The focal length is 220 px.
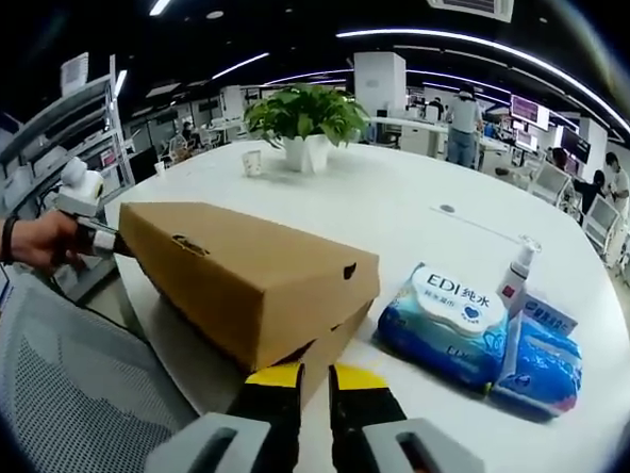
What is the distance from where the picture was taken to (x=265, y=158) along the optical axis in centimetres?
97.7

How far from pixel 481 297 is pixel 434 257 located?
16.4 cm

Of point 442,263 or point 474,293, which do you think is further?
point 442,263

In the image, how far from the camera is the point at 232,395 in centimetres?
17.4

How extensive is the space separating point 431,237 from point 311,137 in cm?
46.6

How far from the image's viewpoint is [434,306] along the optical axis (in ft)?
0.590

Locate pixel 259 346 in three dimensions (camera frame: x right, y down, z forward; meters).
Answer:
(-0.022, 0.043, 0.079)

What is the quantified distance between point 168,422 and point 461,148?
3.065m

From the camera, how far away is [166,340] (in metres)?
0.227

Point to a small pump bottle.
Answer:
[513,281]

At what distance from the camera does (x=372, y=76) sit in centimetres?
417.3

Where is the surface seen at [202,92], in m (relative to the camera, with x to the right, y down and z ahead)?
(-3.177, -4.243, 4.891)

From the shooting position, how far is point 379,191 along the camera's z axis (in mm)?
572

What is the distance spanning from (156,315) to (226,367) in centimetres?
15.5

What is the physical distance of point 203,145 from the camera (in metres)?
4.644

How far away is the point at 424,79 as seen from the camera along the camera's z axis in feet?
14.893

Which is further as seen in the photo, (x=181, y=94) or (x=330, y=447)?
(x=181, y=94)

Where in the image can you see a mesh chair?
(61, 388)

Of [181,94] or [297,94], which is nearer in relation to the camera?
[297,94]
